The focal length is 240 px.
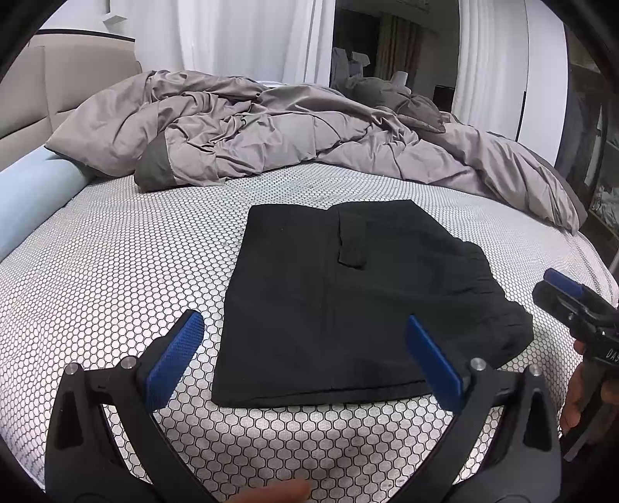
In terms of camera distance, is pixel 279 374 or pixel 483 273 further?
pixel 483 273

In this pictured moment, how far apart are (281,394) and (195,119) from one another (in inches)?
30.09

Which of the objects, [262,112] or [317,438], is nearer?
[317,438]

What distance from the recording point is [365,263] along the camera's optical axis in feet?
0.843

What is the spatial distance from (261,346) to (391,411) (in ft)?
0.367

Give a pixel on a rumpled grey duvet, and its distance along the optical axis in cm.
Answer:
[290, 132], 66.2 cm

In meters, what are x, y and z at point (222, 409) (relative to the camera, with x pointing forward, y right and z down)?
(0.129, -0.054, 0.112)

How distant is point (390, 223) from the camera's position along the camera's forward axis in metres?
0.331

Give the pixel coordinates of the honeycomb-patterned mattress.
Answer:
[116, 271]

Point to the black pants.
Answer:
(348, 302)

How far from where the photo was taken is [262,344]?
0.560 ft

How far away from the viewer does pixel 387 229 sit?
0.318 metres

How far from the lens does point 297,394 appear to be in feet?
0.463

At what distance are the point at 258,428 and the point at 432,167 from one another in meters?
0.757

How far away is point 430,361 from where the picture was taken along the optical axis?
7.7cm

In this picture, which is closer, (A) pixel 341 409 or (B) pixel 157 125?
(A) pixel 341 409

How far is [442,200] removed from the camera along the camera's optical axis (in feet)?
1.755

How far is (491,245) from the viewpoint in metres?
0.358

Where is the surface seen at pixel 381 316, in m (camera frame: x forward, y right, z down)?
(0.199, 0.072, 0.064)

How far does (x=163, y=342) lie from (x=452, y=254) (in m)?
0.327
